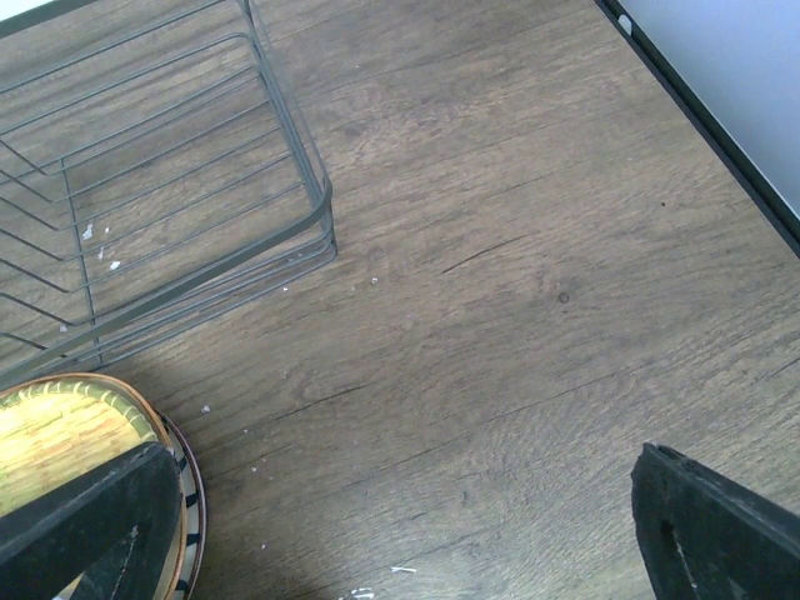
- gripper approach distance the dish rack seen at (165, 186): 35.0 centimeters
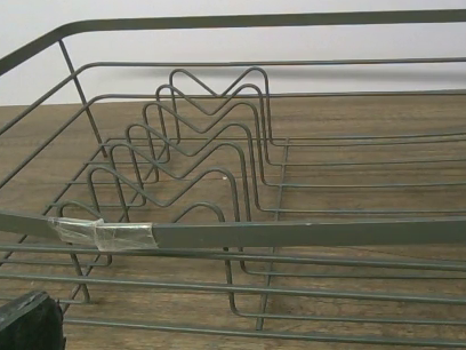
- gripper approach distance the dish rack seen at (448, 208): 20.6 centimeters
